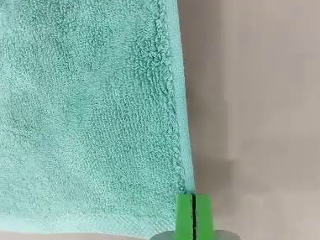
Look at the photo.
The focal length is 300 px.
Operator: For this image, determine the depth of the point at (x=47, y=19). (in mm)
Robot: Roughly 148 mm from the viewpoint.
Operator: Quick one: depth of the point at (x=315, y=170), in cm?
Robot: 16 cm.
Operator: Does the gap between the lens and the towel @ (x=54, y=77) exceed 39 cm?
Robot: No
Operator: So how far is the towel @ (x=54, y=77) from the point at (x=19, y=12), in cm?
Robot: Around 4 cm.
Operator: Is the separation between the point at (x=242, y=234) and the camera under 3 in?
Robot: No
